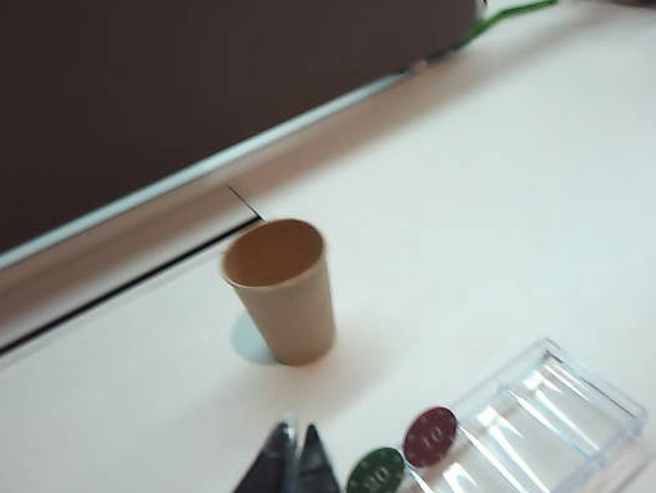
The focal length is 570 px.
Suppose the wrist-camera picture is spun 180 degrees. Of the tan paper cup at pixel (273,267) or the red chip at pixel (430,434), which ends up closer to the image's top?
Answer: the red chip
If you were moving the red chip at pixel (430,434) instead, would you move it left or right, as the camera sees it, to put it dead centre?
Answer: left
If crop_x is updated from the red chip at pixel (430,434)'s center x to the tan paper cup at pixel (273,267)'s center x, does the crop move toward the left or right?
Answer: left
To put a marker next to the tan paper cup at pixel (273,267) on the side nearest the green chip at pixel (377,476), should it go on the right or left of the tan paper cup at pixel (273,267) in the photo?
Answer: right
